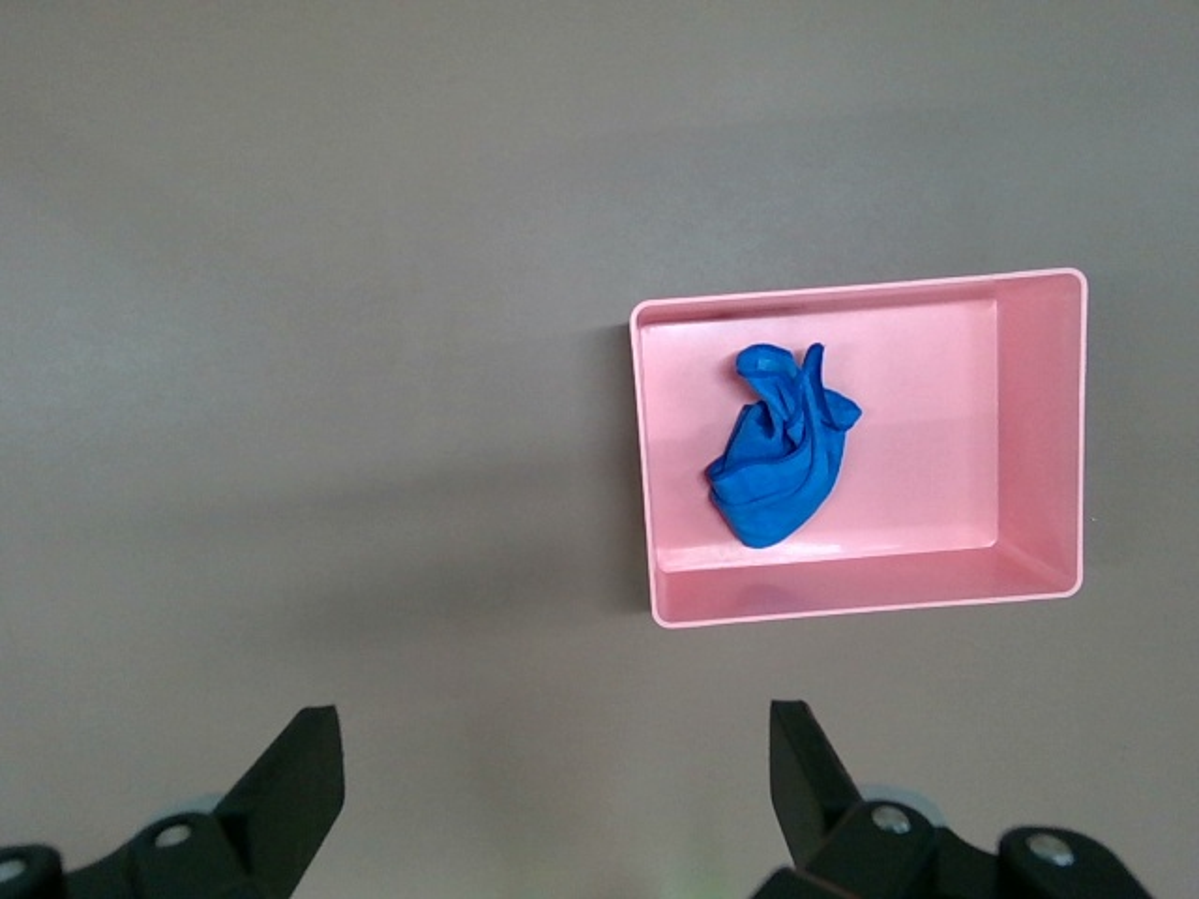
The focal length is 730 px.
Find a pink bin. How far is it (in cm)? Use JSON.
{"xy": [956, 504], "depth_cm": 62.4}
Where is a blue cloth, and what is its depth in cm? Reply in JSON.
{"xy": [772, 478], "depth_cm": 59.0}
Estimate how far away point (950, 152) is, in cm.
58.1
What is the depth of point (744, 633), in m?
0.65
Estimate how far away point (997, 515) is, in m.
0.62
